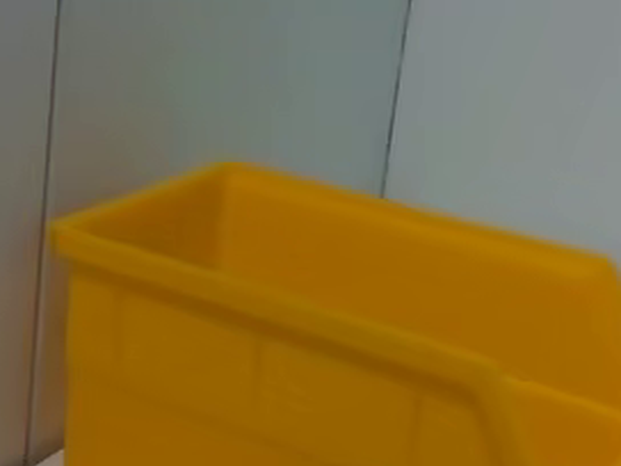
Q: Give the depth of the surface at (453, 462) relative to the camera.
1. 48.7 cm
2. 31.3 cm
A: 1
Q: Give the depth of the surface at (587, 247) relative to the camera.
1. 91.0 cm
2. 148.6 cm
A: 1
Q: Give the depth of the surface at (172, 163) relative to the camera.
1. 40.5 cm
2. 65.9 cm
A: 2
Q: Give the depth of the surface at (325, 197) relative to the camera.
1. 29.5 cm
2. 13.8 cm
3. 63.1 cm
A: 3
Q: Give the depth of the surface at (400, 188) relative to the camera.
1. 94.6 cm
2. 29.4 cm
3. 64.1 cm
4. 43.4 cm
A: 1
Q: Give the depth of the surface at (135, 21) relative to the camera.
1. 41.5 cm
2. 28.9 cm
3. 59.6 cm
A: 3
